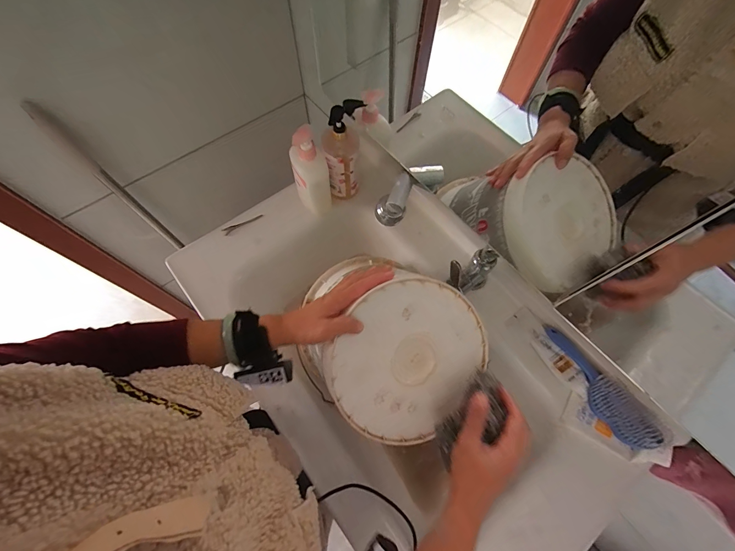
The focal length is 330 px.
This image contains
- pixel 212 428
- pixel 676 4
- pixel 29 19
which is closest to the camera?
pixel 212 428

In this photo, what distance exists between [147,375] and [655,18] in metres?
0.824

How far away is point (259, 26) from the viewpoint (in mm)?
932

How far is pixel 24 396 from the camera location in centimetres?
21.5

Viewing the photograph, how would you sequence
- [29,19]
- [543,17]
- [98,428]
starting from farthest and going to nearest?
[543,17] > [29,19] > [98,428]

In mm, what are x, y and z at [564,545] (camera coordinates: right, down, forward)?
(288, 396, 484)

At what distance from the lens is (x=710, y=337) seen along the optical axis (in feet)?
2.009

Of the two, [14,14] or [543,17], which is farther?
[543,17]

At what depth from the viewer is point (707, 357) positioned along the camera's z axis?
60.0cm

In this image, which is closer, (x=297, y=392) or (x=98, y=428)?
(x=98, y=428)

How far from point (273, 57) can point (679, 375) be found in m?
1.288

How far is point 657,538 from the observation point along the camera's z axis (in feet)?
4.129

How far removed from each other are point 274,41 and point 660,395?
4.182 feet

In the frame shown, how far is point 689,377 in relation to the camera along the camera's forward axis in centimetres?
57.8

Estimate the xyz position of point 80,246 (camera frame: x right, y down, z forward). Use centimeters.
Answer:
(-67.6, -6.9, 77.6)

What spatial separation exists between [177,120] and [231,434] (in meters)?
1.102

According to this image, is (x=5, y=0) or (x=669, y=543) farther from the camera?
(x=669, y=543)

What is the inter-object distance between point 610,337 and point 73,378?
81.6 centimetres

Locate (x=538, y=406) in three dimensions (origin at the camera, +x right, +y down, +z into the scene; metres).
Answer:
(0.291, 0.223, 0.561)

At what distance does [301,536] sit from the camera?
28.7cm

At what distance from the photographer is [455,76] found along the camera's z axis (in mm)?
1914

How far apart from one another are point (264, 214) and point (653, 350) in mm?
787

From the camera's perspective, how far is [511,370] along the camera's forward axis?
1.934 ft
